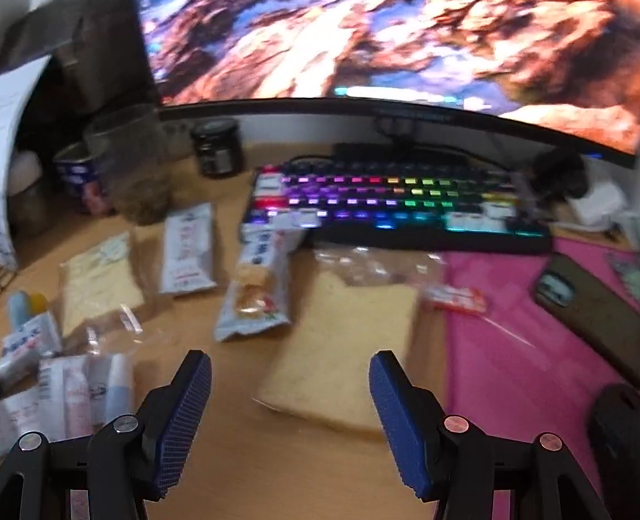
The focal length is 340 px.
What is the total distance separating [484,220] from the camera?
29.9cm

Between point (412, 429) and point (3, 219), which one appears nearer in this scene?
point (412, 429)

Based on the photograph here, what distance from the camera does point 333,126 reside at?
475 mm

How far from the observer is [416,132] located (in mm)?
432

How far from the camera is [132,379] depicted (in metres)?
0.204

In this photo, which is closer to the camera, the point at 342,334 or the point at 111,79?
the point at 342,334

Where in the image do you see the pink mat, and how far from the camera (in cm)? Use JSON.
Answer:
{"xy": [513, 336], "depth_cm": 23.4}

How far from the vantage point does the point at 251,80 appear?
0.300 metres

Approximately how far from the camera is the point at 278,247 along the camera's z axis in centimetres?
27.4

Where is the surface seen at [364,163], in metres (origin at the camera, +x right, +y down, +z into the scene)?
(0.049, -0.105, 0.362)

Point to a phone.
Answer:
(596, 314)

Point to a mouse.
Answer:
(630, 453)

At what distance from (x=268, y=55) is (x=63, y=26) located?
0.326 meters

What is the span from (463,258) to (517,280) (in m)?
0.056

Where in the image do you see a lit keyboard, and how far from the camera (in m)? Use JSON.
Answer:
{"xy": [390, 202], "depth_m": 0.320}

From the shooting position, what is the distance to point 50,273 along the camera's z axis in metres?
0.300

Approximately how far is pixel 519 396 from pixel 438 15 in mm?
303

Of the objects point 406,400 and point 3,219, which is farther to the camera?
point 3,219

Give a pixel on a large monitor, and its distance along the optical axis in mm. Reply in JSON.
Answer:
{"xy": [401, 2], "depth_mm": 225}

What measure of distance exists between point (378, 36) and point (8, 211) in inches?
19.22

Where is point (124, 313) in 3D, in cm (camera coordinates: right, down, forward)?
(-15.8, 4.3, 24.4)

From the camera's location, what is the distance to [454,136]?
1.465 feet
